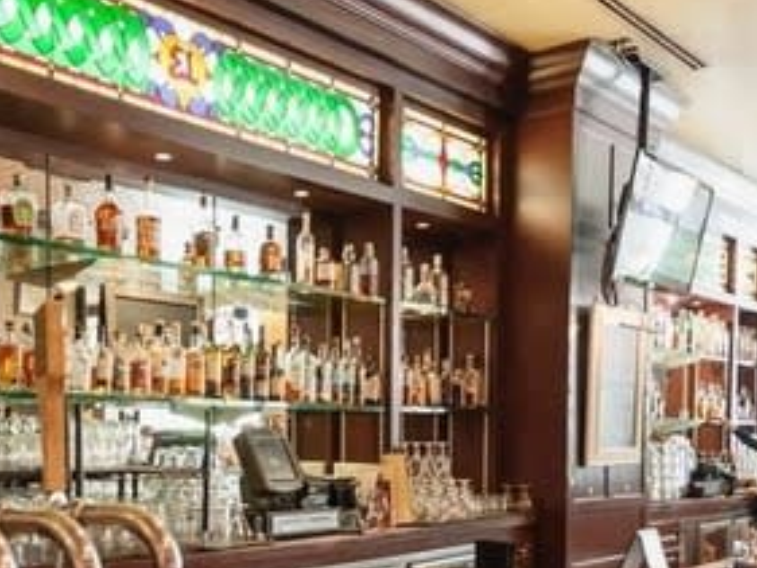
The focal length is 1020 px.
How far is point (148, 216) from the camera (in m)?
3.727
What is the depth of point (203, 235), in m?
3.957
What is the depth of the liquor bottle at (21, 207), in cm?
335.5
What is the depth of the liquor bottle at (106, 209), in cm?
363.1
